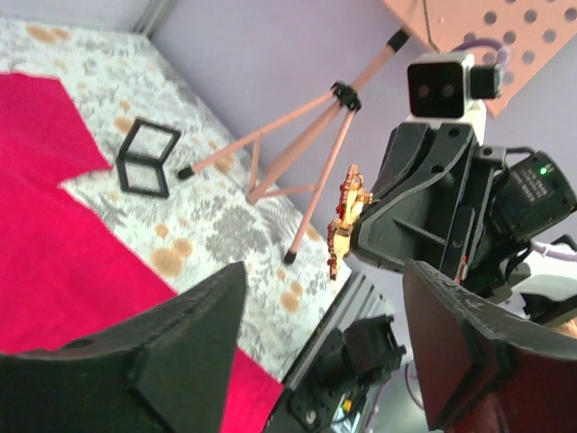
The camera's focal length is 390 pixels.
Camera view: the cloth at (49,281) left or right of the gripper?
Left, as far as I can tell.
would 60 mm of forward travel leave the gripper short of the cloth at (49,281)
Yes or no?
Yes
